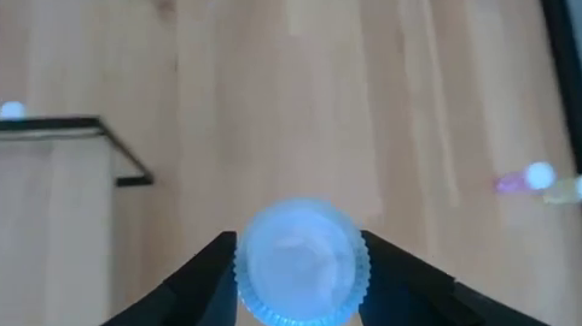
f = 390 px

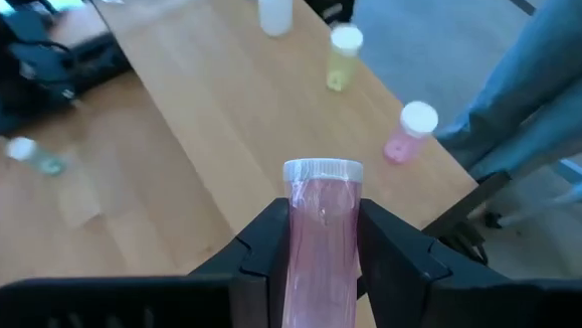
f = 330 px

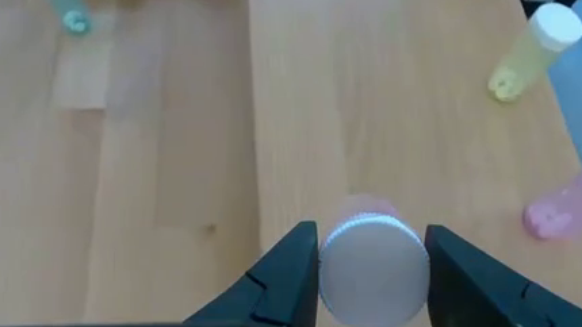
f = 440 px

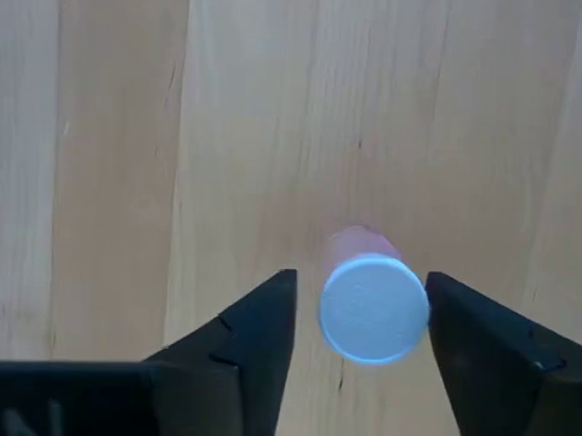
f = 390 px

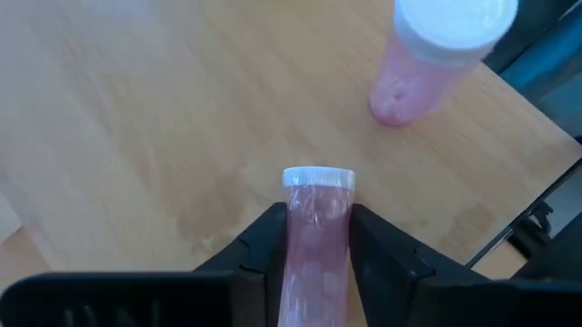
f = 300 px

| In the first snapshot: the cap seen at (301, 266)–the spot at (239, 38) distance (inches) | 18.0 |
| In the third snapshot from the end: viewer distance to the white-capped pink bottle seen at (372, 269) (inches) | 3.9 |
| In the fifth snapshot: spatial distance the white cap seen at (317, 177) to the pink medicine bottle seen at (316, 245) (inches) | 0.9 |
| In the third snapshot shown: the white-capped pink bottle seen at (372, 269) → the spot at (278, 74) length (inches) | 7.2 |
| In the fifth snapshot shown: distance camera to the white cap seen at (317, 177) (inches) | 4.1 |
